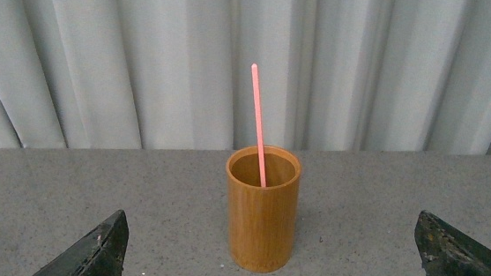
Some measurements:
[request] So is the holder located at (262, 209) closer to the fingertips, or the chopstick?
[reply] the holder
